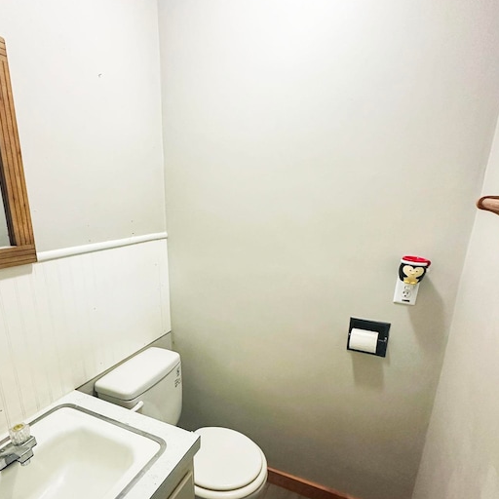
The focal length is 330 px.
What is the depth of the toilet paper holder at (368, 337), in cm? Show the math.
Edge pixels: (347, 335), (388, 341)
Actual size ≈ 17.2 cm
Size in pixels = √((388 - 347)² + (341 - 335)²) = 41 px
Distance from the camera = focal length · actual size / size in pixels = 330 · 17.2 / 41 = 138.4 cm
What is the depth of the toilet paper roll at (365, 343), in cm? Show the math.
Edge pixels: (349, 338), (377, 343)
Actual size ≈ 12.0 cm
Size in pixels = √((377 - 349)² + (343 - 338)²) = 28 px
Distance from the camera = focal length · actual size / size in pixels = 330 · 12.0 / 28 = 141.4 cm
